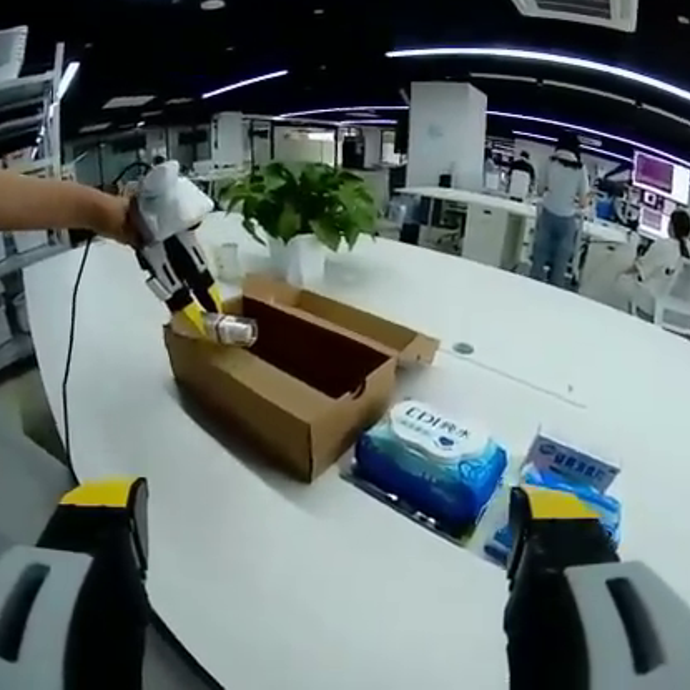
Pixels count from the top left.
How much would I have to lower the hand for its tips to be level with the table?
approx. 8.1 inches
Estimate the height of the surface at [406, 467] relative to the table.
approx. 1.7 inches
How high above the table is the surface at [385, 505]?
approx. 0.0 inches
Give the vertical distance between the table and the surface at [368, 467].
approx. 0.8 inches
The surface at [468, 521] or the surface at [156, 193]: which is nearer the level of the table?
the surface at [468, 521]
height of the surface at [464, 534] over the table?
approx. 0.0 inches
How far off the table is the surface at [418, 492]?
approx. 0.9 inches
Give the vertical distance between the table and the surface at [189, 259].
approx. 7.7 inches
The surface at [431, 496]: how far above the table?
approx. 1.0 inches
